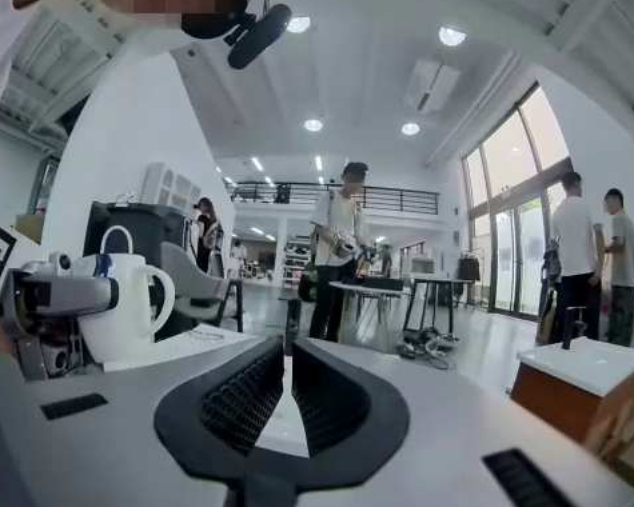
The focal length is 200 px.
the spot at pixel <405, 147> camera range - 609.4 cm.
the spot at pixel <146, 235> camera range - 101.5 cm.
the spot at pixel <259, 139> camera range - 629.1 cm.
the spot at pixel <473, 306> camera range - 459.8 cm.
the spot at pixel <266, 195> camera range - 652.3 cm.
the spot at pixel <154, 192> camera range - 194.4 cm.
